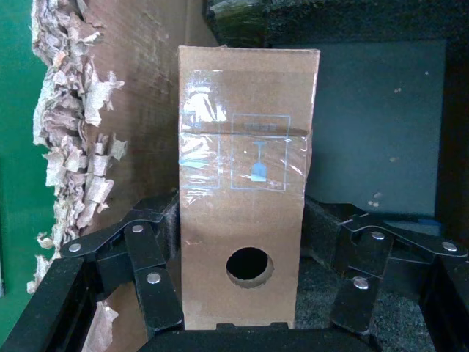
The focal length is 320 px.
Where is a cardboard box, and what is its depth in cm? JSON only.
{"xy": [243, 147], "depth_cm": 13.7}
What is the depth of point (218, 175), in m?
0.14
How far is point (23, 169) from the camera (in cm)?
35.5
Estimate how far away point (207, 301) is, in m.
0.15
